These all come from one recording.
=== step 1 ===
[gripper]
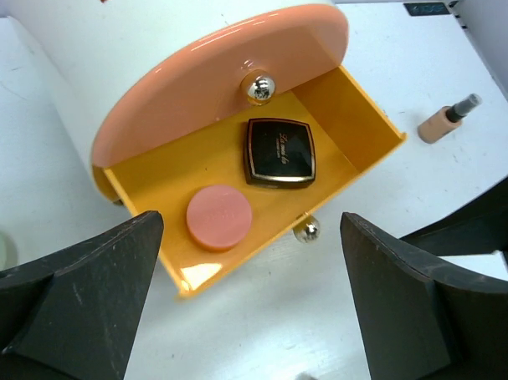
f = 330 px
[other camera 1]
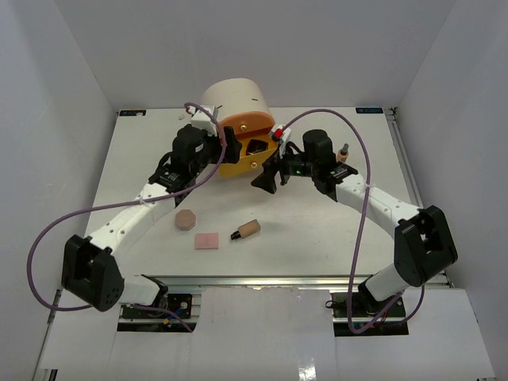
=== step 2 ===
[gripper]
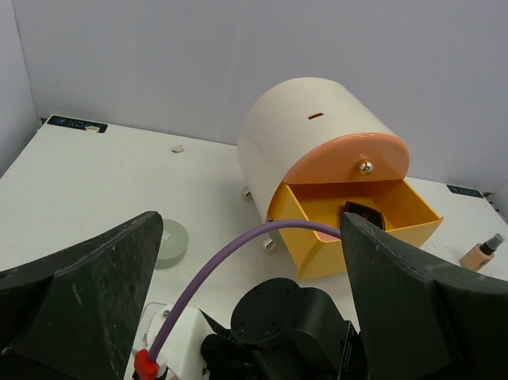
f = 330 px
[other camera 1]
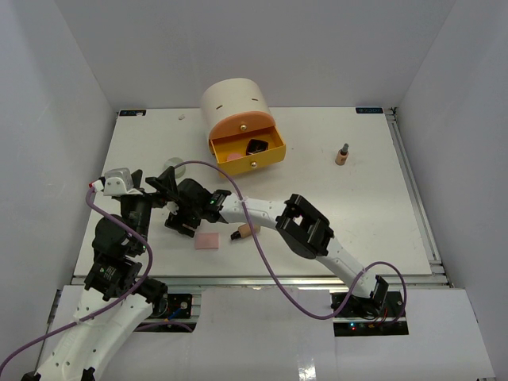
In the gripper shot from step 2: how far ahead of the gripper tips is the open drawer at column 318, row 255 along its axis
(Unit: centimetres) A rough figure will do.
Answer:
10 centimetres from the fingertips.
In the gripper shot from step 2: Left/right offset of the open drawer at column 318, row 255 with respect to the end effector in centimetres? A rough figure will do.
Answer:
7 centimetres to the right.
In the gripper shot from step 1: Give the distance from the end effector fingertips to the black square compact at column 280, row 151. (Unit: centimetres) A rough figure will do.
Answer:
Roughly 17 centimetres.
